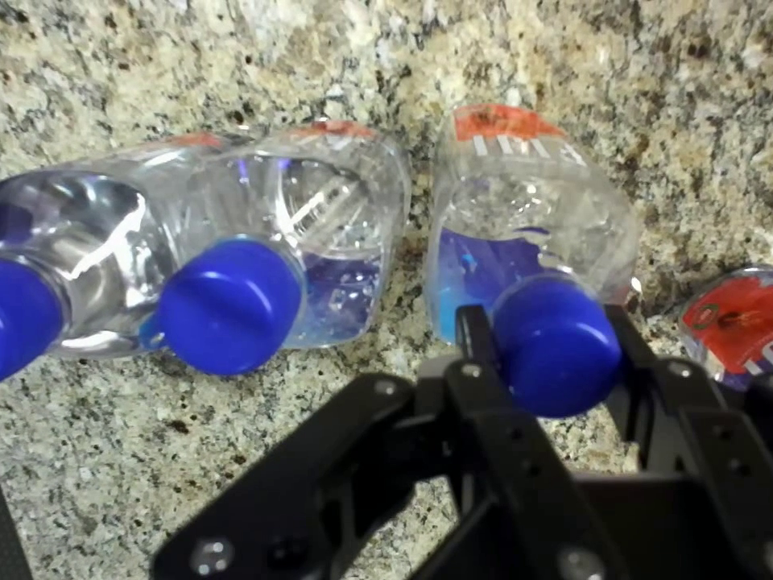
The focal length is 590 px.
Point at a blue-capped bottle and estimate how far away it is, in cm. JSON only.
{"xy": [533, 246], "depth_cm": 18.2}
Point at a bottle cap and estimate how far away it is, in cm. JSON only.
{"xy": [558, 345], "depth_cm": 14.0}
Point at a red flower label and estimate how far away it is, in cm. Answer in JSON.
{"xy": [733, 321], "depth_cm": 27.3}
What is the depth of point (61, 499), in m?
0.39
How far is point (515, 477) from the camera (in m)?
0.09
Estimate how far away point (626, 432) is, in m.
0.14
